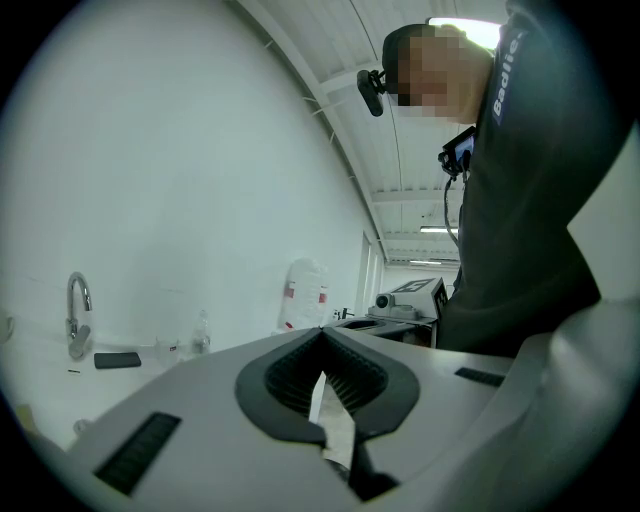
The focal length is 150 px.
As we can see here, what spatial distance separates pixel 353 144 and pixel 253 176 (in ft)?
5.46

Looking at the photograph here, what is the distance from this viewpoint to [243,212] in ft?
2.29

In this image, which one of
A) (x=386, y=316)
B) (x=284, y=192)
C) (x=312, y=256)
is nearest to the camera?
(x=386, y=316)

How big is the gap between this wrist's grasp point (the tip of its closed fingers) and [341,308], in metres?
1.90

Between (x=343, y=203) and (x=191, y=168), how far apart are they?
5.587 feet

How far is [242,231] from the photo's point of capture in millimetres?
701

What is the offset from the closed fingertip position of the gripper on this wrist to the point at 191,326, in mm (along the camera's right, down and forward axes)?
(-526, 231, 358)

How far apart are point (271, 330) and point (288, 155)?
119.9cm

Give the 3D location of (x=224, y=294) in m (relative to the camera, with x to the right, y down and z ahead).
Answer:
(-0.439, 0.177, 0.619)

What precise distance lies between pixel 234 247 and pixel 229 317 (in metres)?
0.34

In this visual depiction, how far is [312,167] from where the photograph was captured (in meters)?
1.24

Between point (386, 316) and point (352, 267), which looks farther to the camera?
point (352, 267)

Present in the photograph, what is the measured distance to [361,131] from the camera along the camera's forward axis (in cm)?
151.4

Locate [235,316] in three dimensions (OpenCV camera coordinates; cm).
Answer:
(-41.6, 29.8, 66.0)

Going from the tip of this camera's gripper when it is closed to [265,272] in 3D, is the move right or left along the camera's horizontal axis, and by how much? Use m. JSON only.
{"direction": "left", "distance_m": 0.321}

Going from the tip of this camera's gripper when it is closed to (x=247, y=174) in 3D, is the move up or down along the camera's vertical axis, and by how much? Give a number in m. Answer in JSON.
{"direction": "up", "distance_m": 0.486}

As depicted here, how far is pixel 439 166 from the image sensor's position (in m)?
1.65

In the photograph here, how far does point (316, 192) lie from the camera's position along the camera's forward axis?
4.307ft

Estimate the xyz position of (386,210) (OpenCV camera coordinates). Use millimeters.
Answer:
(1445, -993, 3050)

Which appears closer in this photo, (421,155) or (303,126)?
(303,126)

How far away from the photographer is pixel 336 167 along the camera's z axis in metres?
1.71

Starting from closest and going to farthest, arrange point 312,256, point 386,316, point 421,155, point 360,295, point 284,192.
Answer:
point 386,316 → point 284,192 → point 312,256 → point 421,155 → point 360,295

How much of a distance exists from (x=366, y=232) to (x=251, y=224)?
8.616 ft

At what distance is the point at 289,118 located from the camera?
92.2 centimetres

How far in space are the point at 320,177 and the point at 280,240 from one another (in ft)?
2.74

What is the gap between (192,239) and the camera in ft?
1.61
